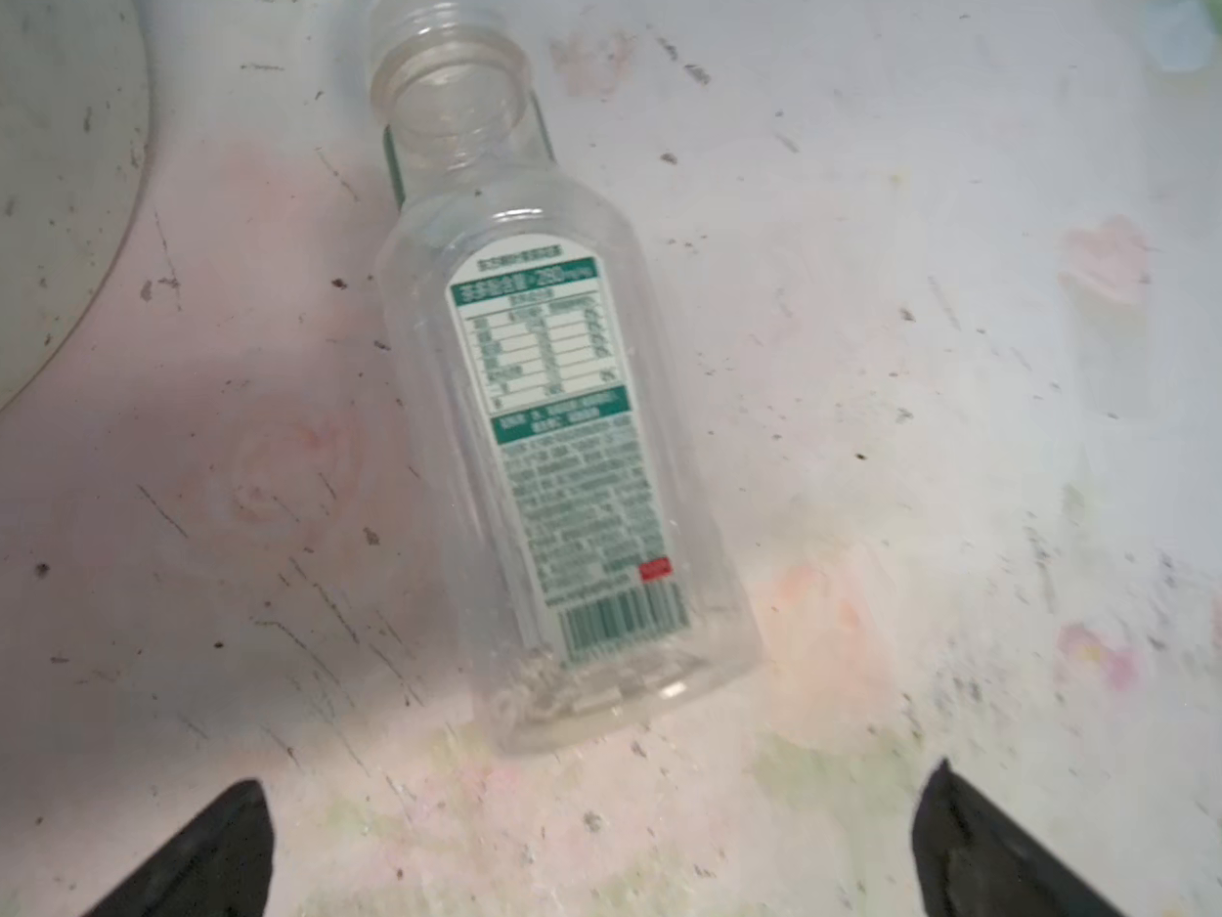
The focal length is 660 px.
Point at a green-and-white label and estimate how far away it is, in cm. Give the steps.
Pixel: (546, 356)
Endpoints: (514, 237), (611, 651)
Apparent size = √((611 - 514)² + (651 - 237)²) = 425 px
Real size ≈ 7.6 cm
Depth = focal length × real size / apparent size = 660 × 7.6 / 425 = 11.8 cm
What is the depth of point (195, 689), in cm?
15.7
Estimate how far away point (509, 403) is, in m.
0.123
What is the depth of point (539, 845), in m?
0.164
